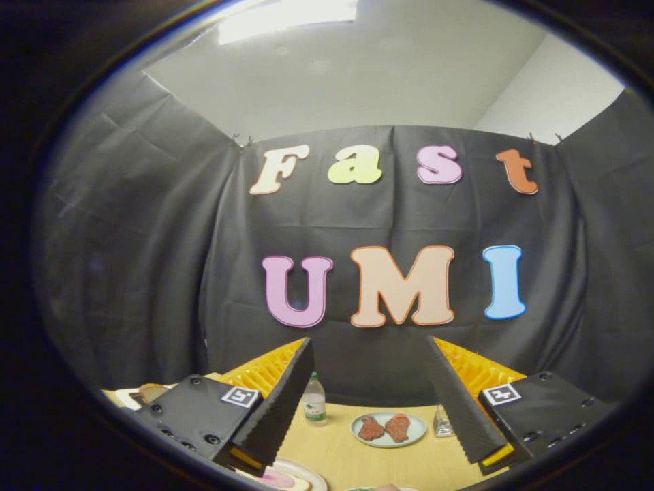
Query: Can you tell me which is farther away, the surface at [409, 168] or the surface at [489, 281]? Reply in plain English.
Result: Seen from the camera, of the surface at [409, 168] and the surface at [489, 281] the further one is the surface at [409, 168].
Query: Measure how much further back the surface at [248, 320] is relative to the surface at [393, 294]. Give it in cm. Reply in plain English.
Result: The surface at [248, 320] is more remote from the camera than the surface at [393, 294] by 15.0 centimetres.
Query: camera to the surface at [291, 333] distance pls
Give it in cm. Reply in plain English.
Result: The distance between the lens and the surface at [291, 333] is 75.1 centimetres.
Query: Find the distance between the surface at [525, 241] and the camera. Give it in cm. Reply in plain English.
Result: The camera sees the surface at [525, 241] at a depth of 55.8 centimetres.
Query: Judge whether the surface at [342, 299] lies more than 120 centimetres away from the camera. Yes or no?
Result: No.
